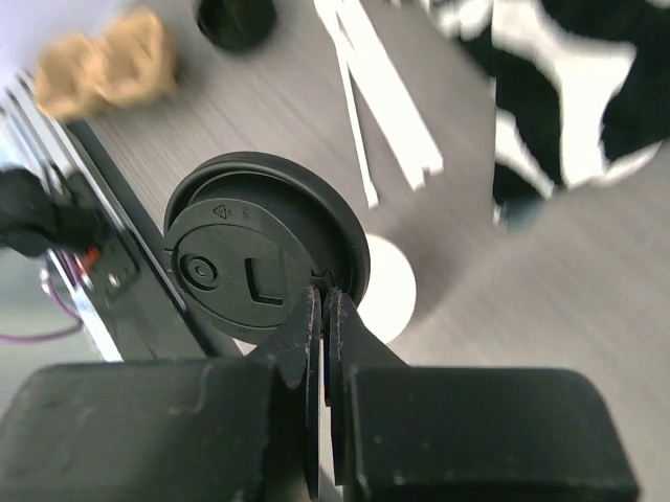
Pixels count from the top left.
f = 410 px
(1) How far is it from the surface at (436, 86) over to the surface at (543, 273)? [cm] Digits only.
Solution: 21.6
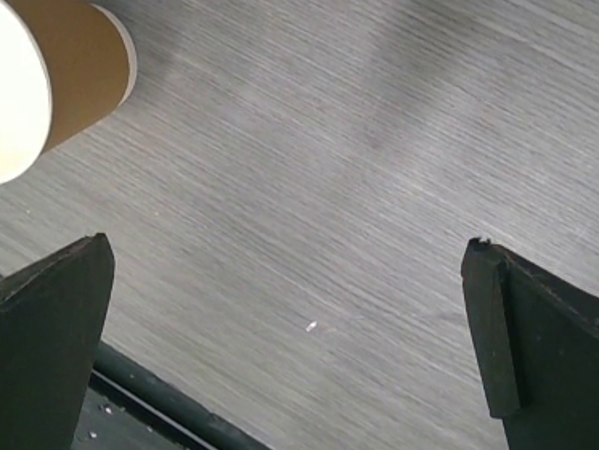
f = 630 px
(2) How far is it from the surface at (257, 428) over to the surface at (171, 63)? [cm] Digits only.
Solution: 23.0
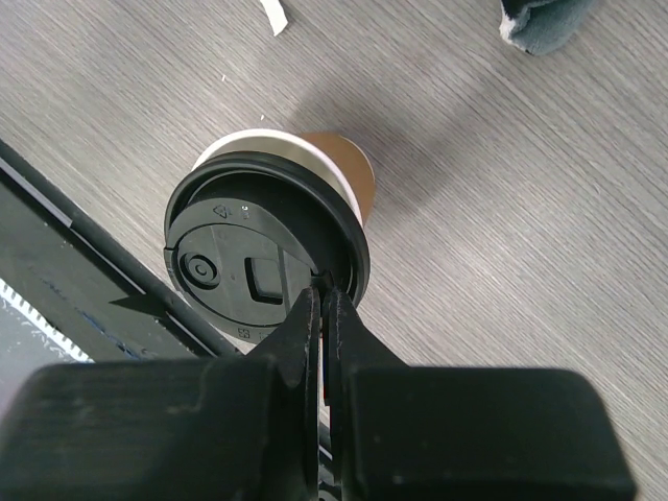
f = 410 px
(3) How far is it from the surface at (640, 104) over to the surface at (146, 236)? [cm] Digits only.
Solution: 33.7
